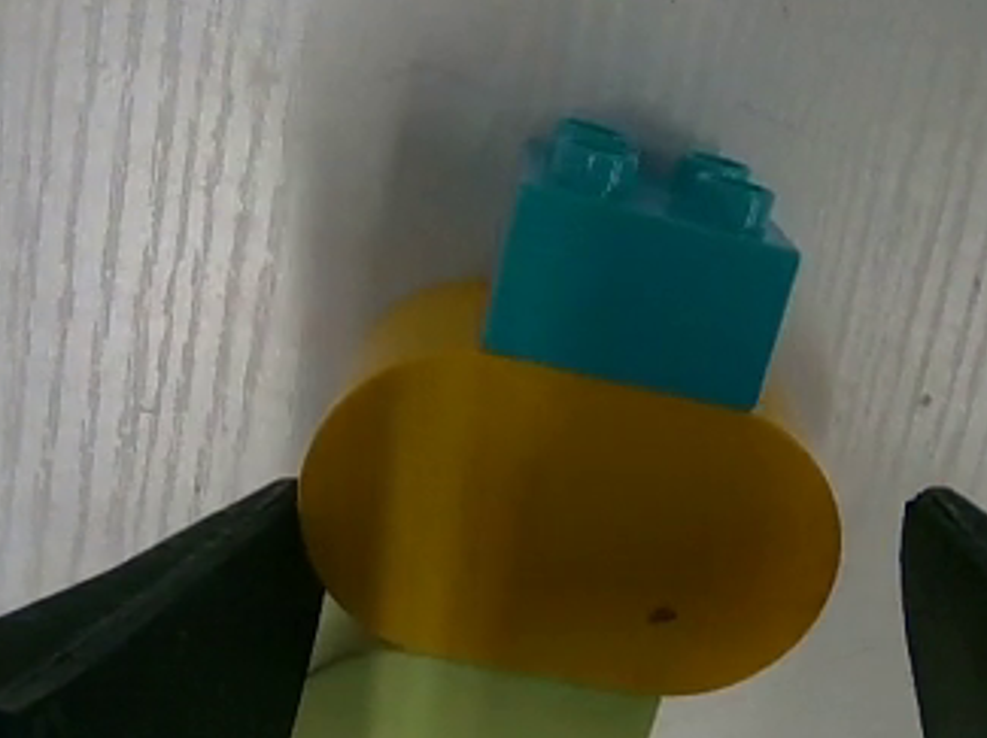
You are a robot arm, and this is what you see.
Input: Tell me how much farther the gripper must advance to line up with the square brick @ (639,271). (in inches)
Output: 0.3
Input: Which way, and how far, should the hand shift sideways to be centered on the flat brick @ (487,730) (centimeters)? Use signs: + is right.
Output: -1.5
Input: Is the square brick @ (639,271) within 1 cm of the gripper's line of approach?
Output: no
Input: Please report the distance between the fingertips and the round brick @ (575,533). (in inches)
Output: 0.6
